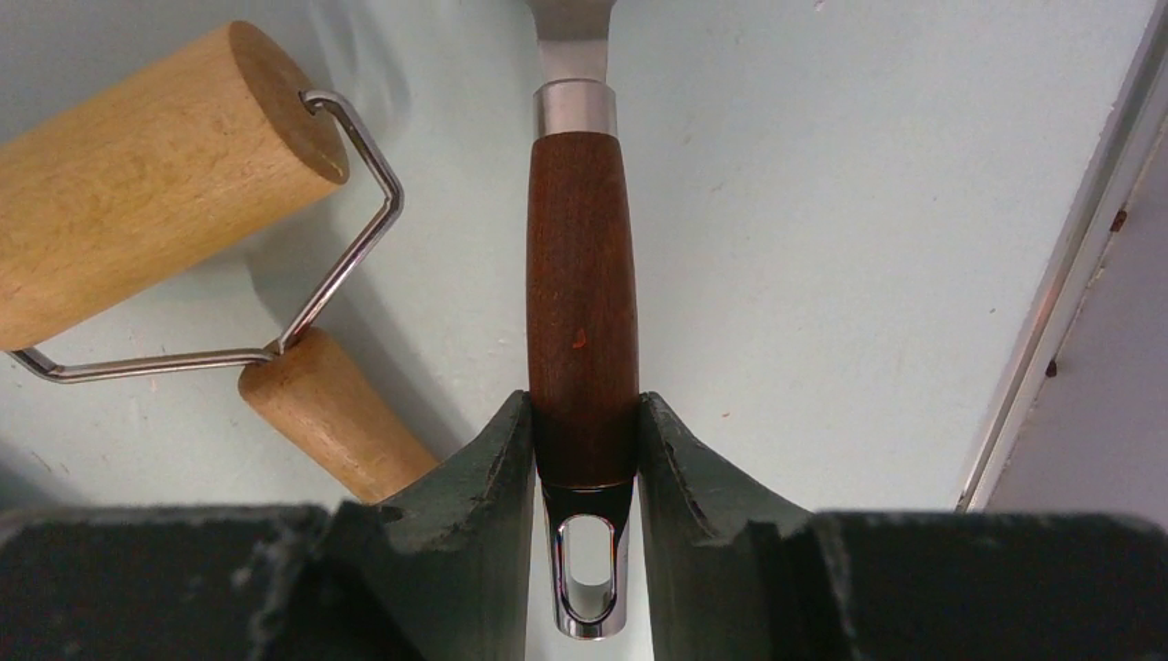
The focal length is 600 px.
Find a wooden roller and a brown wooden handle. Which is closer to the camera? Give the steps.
Wooden roller: at (192, 154), depth ≈ 12.0 cm
Brown wooden handle: at (306, 391), depth ≈ 16.2 cm
Compare the depths: 12.0 < 16.2
Answer: wooden roller
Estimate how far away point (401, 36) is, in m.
0.150
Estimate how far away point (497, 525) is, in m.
0.079
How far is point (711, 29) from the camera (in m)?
0.161
